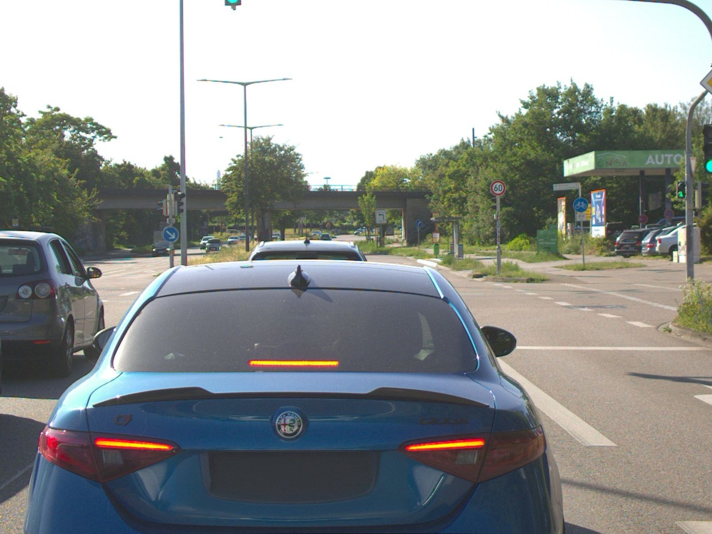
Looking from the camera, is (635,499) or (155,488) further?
(635,499)

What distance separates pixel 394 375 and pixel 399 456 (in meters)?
0.28

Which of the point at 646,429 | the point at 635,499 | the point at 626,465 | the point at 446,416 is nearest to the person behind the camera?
the point at 446,416

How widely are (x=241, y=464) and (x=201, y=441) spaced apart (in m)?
0.29

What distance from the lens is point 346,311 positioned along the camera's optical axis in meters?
5.01

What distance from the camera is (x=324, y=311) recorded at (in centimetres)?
503

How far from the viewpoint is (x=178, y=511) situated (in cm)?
463

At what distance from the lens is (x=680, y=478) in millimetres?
9913

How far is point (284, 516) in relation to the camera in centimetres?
464

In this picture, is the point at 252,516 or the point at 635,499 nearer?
the point at 252,516

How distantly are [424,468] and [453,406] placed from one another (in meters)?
0.29

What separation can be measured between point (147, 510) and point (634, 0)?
21.3m

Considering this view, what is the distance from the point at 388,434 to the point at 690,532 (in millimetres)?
3909

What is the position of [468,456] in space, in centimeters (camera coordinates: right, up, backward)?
(34, -57, -459)

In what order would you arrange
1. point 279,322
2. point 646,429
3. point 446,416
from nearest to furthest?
1. point 446,416
2. point 279,322
3. point 646,429

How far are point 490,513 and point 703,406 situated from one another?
10073mm

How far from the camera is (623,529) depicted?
802 cm

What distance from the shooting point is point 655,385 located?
1626 cm

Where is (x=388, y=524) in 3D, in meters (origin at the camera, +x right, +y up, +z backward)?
(0.10, -0.78, -4.63)

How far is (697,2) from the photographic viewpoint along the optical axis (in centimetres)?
2460

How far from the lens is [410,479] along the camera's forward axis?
15.3 feet

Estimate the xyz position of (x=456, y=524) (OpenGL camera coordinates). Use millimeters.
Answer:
(306, -782, -4656)

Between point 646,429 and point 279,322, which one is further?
point 646,429
